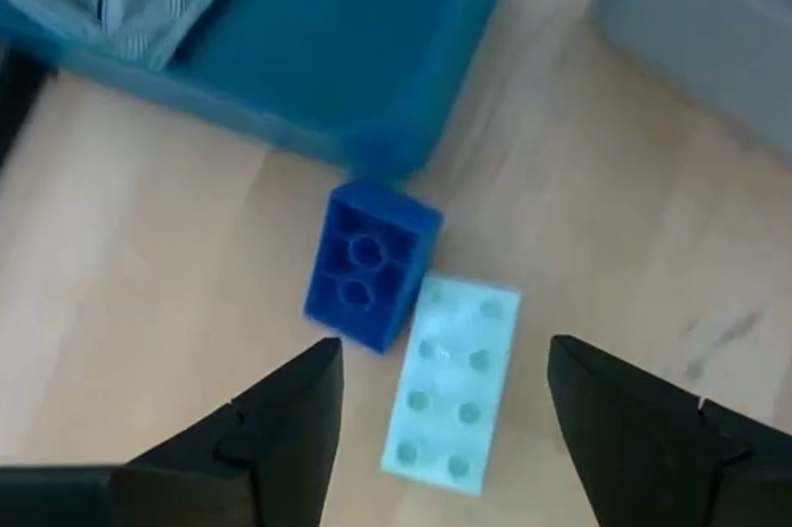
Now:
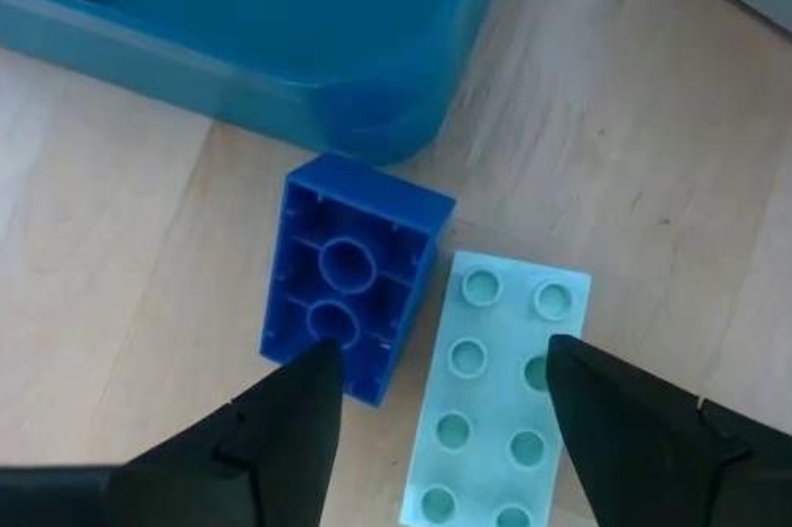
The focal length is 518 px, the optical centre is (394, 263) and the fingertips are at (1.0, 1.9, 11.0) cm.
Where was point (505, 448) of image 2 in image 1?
[455, 413]
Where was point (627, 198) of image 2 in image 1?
[562, 209]
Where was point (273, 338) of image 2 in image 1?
[313, 302]
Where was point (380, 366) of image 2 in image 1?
[385, 325]
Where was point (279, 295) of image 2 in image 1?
[320, 271]
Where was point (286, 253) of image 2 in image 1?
[326, 244]
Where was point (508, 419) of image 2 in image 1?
[458, 393]
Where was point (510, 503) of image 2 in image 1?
[457, 451]
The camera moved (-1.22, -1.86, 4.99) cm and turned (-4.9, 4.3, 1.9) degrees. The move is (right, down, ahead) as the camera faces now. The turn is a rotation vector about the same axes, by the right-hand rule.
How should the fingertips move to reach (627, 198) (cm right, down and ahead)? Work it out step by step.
Same point in image 1: (562, 209)
Lens distortion: small
Without the rotation = (562, 209) rotated by (4.9, -4.3, -1.9) degrees = (519, 160)
Disparity in x = 519 - 627 = -108 px
Pixels from centre = 519 - 394 = 125 px
Depth = (focal length · move right - pixels from centre · move ahead) / disparity = (518 · (-1.22) - 125 · 4.99) / (-108) = (-631.96 - 623.75) / (-108) = -1255.71 / (-108) = 11.6 cm
Right of the camera = (x - centre x) · depth / focal length = (627 - 394) · 11.6 / 518 = 5.2 cm
Down from the camera = (y - centre y) · depth / focal length = (198 - 263) · 11.6 / 518 = -1.5 cm
From the fingertips = (right, down, depth) - fingertips = (5.2, -1.5, 11.6) - (1.0, 1.9, 11.0) = (4.2, -3.4, 0.6) cm
Between the fingers? no
